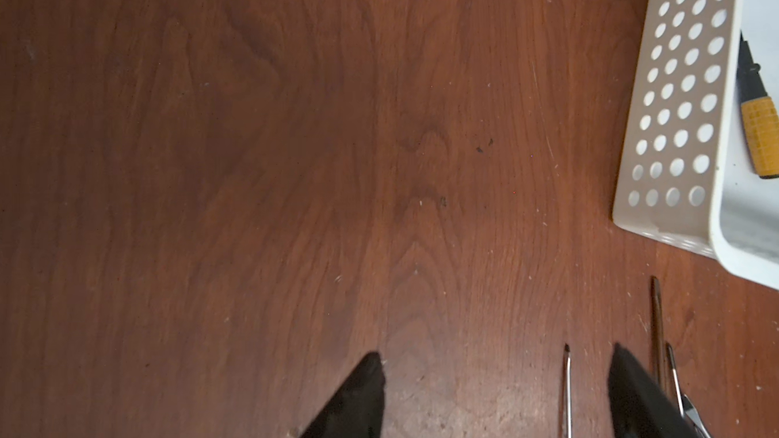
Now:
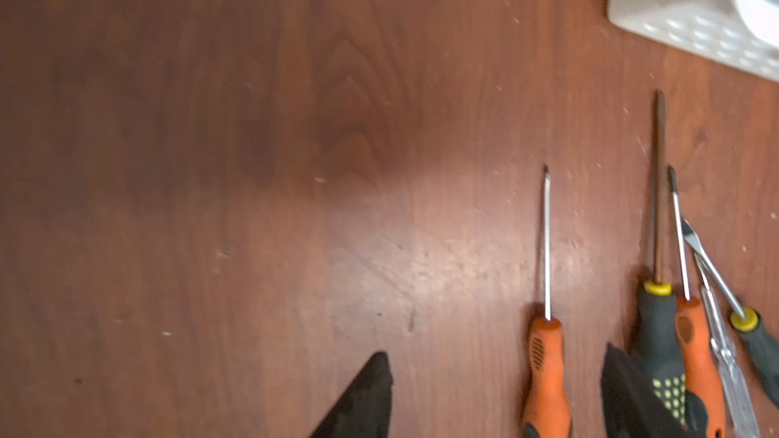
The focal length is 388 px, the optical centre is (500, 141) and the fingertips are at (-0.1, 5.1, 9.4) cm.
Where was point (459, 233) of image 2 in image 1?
[493, 410]
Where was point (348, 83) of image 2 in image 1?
[415, 276]
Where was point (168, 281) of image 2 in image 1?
out of view
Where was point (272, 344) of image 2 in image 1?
out of view
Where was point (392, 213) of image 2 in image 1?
[438, 391]
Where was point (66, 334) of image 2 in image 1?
out of view
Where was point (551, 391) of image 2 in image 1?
out of view
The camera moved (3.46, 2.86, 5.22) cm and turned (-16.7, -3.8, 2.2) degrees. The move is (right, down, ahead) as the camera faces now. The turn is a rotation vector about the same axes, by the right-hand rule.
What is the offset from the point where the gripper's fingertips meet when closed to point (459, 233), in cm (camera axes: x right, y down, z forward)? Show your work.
Same point in image 1: (493, 410)
Lens distortion: small
Without the rotation = (493, 410) rotated by (16.7, 3.8, -2.2) degrees = (525, 267)
Shift in x = 525 − 459 = 66 px
Pixels from centre = 525 − 500 = 25 px
Depth = (focal length × move right − pixels from centre × move ahead) ÷ shift = (388 × 3.46 − 25 × 5.22) ÷ 66 = (1342.48 − 130.5) ÷ 66 = 1211.98 ÷ 66 = 18.4 cm
Right of the camera ≈ -1.9 cm
Down from the camera ≈ 4.1 cm
Offset = (right, down, depth) − fingertips = (-1.9, 4.1, 18.4) − (-0.1, 5.1, 9.4) = (-1.8, -1.0, 9.0) cm
Between the fingers? no
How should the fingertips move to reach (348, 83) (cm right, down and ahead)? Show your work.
Same point in image 1: (415, 276)
Lens distortion: small
Without the rotation = (415, 276) rotated by (16.7, 3.8, -2.2) degrees = (448, 159)
Shift in x = 448 − 348 = 100 px
Pixels from centre = 448 − 500 = -52 px
Depth = (focal length × move right − pixels from centre × move ahead) ÷ shift = (388 × 3.46 − (-52) × 5.22) ÷ 100 = (1342.48 − (-271.44)) ÷ 100 = 1613.92 ÷ 100 = 16.1 cm
Right of the camera ≈ -6.3 cm
Down from the camera ≈ -2.2 cm
Offset = (right, down, depth) − fingertips = (-6.3, -2.2, 16.1) − (-0.1, 5.1, 9.4) = (-6.2, -7.3, 6.7) cm
Between the fingers? no
